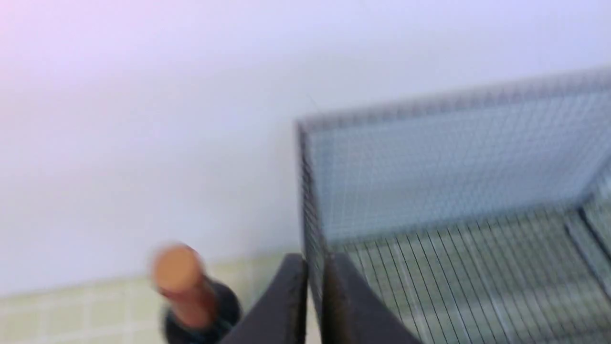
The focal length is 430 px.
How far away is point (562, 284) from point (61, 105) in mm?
550

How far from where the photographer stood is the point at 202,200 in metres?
0.46

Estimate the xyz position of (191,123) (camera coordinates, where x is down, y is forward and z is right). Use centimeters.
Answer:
(-4.6, 36.9, -10.0)

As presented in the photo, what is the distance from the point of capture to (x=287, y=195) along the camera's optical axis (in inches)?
19.30

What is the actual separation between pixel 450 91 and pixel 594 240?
12.33 inches

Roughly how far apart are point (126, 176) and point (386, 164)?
0.27m

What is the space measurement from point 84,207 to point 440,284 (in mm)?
398

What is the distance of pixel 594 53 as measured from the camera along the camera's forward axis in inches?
15.85

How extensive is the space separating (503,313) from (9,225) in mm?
532

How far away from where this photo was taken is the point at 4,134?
1.105 feet

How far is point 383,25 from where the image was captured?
12.97 inches

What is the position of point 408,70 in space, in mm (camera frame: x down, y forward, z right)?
(-93, 374, 87)

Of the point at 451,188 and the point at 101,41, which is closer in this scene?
the point at 101,41

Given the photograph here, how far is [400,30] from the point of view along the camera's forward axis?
0.34 m

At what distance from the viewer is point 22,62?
0.29m

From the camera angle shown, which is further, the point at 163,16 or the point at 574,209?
the point at 574,209

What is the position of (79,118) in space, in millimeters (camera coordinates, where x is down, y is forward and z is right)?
(-46, 340, -180)

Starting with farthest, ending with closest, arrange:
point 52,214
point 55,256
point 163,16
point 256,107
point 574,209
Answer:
point 574,209 > point 55,256 > point 52,214 > point 256,107 > point 163,16

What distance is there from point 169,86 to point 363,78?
15.9cm

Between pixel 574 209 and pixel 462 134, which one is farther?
pixel 574 209

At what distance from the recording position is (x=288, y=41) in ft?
1.06

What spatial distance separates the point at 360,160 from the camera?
463 mm

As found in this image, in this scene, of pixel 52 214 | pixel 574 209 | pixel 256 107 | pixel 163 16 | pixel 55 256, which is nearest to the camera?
pixel 163 16
